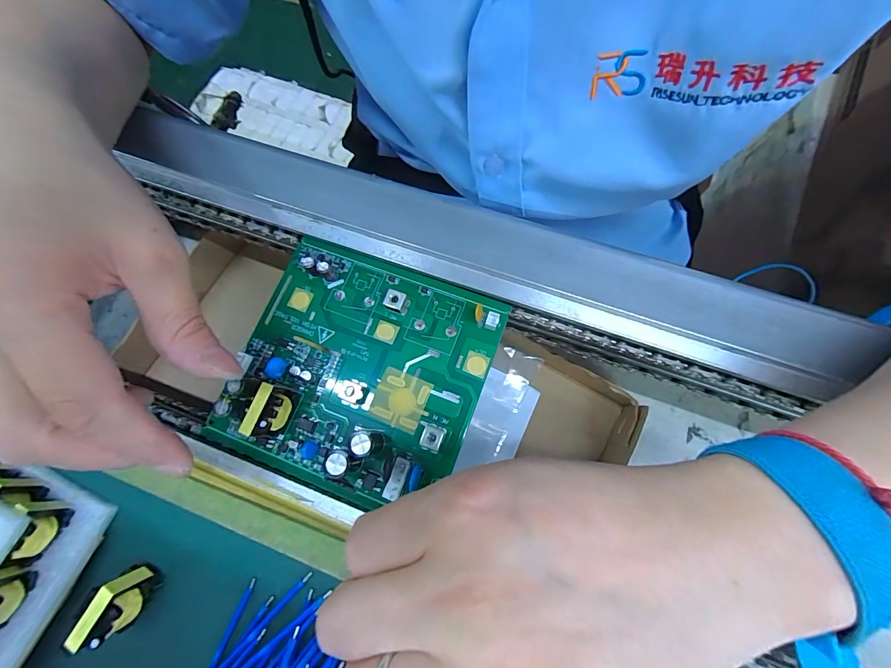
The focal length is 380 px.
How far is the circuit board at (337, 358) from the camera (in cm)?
20.0
